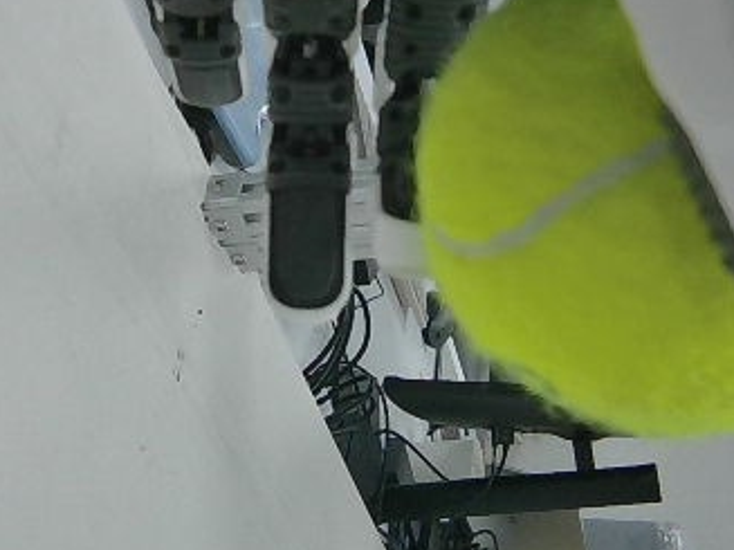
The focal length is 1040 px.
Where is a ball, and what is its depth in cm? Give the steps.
Position in the image: (575, 259)
Opposite edges: (487, 19), (656, 437)
Size in the image = sqrt((656 - 487)^2 + (437 - 19)^2) = 451 px
Actual size: about 4.9 cm
Distance from the camera = focal length * actual size / size in the image = 1040 * 4.9 / 451 = 11.3 cm
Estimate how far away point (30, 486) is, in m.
0.466
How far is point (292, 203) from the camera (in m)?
0.188
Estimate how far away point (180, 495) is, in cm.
60.4
